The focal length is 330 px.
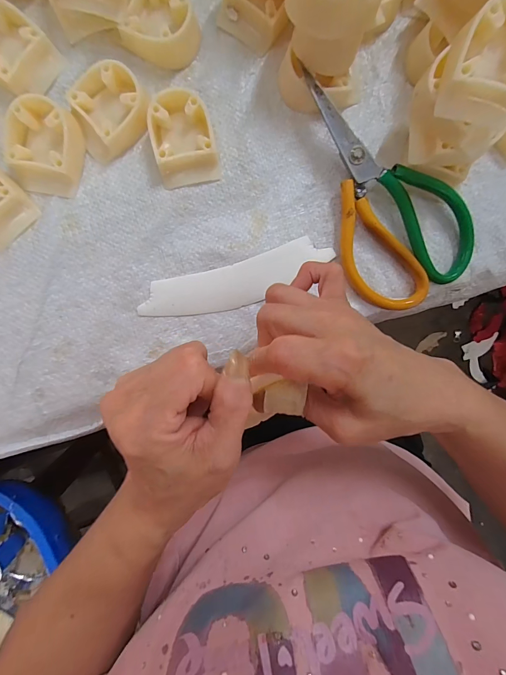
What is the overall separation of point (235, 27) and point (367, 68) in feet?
0.353

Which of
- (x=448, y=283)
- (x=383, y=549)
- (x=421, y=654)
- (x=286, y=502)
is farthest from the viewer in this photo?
(x=448, y=283)

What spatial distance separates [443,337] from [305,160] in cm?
92.8

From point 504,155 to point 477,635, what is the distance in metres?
0.321

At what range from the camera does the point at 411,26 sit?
0.862 ft

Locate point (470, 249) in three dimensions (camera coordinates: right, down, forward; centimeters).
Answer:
(17.2, -7.0, 26.3)

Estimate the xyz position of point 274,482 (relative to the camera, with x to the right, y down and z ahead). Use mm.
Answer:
(16, 110, 253)

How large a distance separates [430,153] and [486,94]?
0.148 feet

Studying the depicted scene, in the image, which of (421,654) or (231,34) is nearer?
(421,654)

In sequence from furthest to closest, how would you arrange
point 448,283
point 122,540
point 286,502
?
point 448,283, point 286,502, point 122,540

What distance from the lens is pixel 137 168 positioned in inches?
10.14

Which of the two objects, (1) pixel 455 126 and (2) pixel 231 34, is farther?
(2) pixel 231 34

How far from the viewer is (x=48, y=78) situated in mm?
252

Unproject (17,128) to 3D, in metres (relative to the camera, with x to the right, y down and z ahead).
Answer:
(-0.168, -0.149, 0.237)

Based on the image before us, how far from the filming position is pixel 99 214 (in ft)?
0.844

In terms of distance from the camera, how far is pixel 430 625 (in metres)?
0.155

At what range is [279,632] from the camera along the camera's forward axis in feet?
0.532

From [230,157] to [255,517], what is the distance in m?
0.268

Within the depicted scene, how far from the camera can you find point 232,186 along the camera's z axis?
0.860ft

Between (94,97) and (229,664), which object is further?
(94,97)

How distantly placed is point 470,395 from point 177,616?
8.03 inches

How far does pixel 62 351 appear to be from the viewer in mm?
258

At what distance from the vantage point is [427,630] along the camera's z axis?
0.154 m
